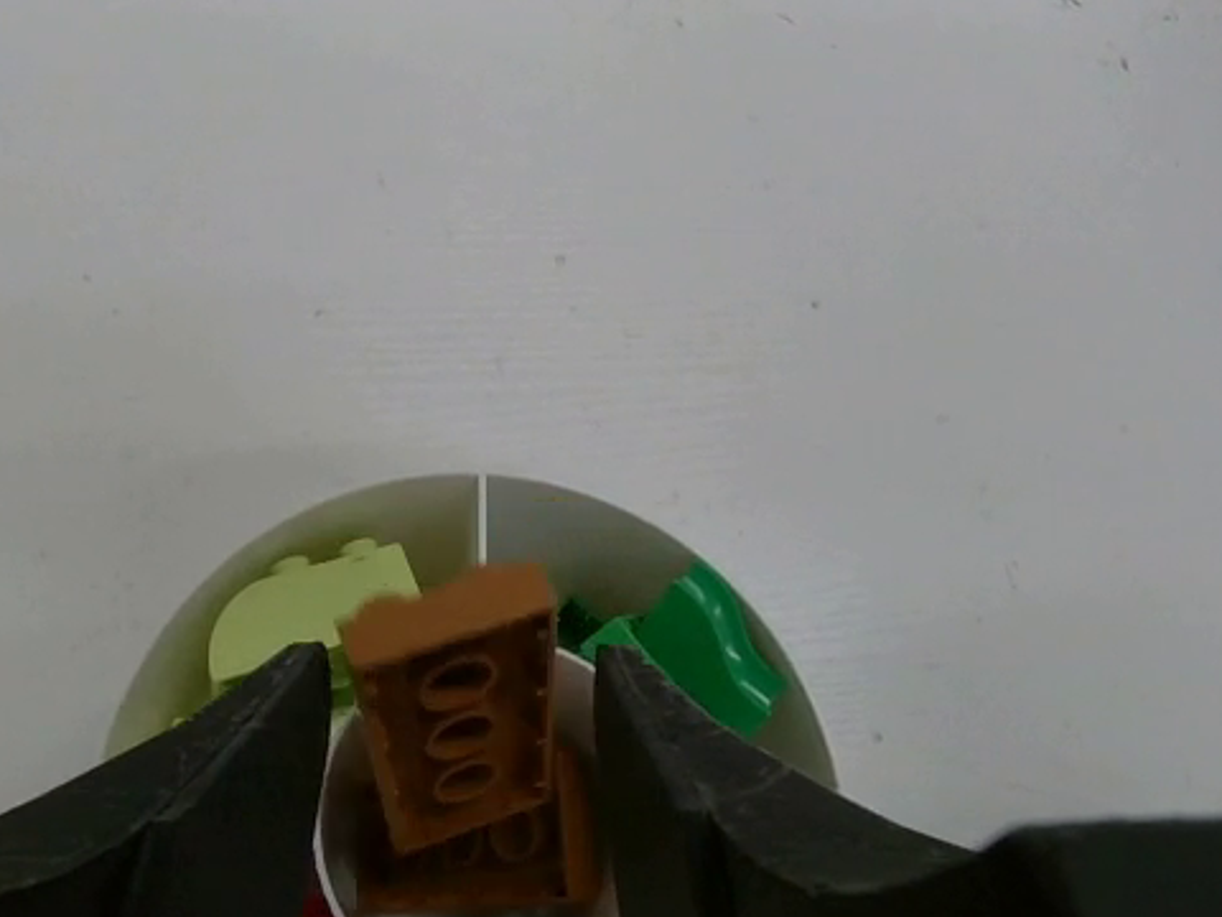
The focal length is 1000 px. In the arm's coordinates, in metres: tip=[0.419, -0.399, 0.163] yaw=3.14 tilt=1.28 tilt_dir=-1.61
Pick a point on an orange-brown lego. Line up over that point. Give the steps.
Orange-brown lego: pixel (449, 663)
Where the gripper would land: (454, 665)
Offset right in the image ~ -0.002 m
Offset up in the image ~ -0.002 m
Image right, in the arm's axes = (cos(yaw), sin(yaw)) = (cos(3.14), sin(3.14)) = (-1.000, 0.002)
Image up, in the arm's axes = (-sin(yaw), cos(yaw)) = (-0.002, -1.000)
Move = offset right * image right + offset up * image up = -0.002 * (-1.000, 0.002) + (-0.002) * (-0.002, -1.000) = (0.002, 0.002) m
Goal = tip + move = (0.419, -0.399) + (0.002, 0.002) = (0.421, -0.397) m
Length of the move = sqrt(0.002**2 + 0.002**2) = 0.003 m
Lined up before the move (within 0.02 m)? 0.003 < 0.02, so yes
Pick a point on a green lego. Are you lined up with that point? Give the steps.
Green lego: pixel (296, 604)
Where the gripper would land: (454, 665)
Offset right in the image ~ -0.028 m
Offset up in the image ~ 0.028 m
Image right, in the arm's axes = (cos(yaw), sin(yaw)) = (cos(3.14), sin(3.14)) = (-1.000, 0.002)
Image up, in the arm's axes = (-sin(yaw), cos(yaw)) = (-0.002, -1.000)
Move = offset right * image right + offset up * image up = -0.028 * (-1.000, 0.002) + 0.028 * (-0.002, -1.000) = (0.028, -0.028) m
Goal = tip + move = (0.419, -0.399) + (0.028, -0.028) = (0.447, -0.427) m
Length of the move = sqrt(0.028**2 + (-0.028)**2) = 0.040 m
Lined up (within 0.02 m)? 0.040 >= 0.02, so no
